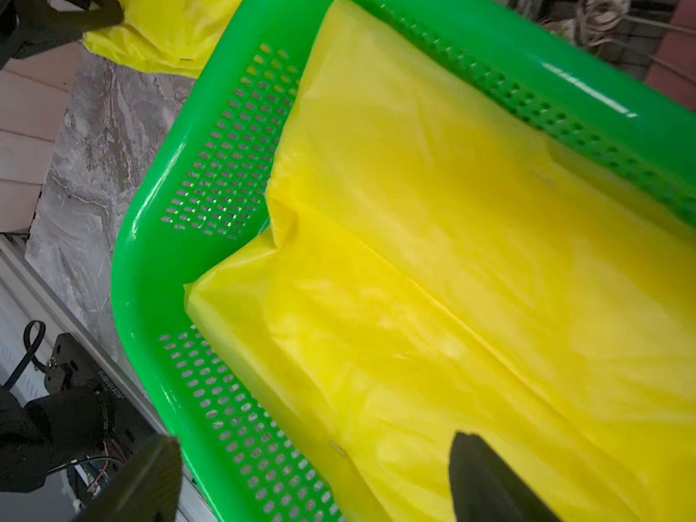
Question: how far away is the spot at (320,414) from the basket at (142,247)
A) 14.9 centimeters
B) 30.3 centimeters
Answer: A) 14.9 centimeters

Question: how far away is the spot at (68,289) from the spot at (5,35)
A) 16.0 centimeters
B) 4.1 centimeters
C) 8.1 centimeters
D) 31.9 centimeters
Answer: D) 31.9 centimeters

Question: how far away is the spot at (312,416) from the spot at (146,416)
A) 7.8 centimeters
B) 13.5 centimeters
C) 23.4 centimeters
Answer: C) 23.4 centimeters

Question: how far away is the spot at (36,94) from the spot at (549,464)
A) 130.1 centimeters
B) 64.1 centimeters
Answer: B) 64.1 centimeters

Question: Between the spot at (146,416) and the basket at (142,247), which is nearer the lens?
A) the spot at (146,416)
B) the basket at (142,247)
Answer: B) the basket at (142,247)

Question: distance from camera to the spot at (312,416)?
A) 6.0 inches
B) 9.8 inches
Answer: B) 9.8 inches

